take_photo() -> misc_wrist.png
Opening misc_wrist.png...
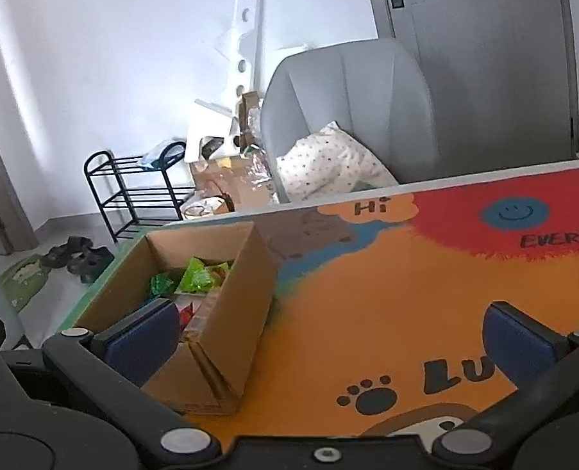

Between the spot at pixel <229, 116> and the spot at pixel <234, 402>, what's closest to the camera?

The spot at pixel <234, 402>.

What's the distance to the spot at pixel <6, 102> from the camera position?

Around 2.63 m.

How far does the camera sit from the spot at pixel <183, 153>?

Around 2.24 m.

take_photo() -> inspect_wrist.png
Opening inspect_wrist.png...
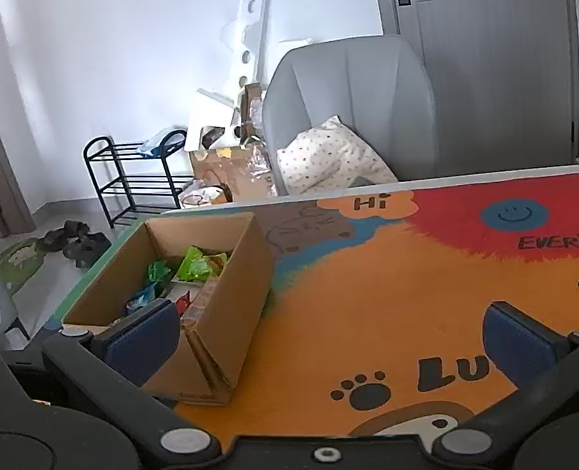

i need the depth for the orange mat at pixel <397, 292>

Around 0.53 m.

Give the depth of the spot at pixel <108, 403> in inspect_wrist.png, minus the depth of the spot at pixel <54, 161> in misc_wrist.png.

-2.74 m.

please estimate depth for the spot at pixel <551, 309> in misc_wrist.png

Around 0.43 m.

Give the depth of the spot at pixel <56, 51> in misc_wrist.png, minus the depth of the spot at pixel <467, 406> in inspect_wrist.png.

2.02 m.

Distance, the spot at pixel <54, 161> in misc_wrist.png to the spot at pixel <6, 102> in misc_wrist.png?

Around 0.52 m.

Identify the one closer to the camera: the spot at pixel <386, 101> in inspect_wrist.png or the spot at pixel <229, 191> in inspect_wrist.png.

The spot at pixel <386, 101> in inspect_wrist.png.

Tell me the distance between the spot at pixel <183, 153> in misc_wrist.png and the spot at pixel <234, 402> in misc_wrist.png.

Around 1.95 m.

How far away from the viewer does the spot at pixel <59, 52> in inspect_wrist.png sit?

Around 2.43 m.

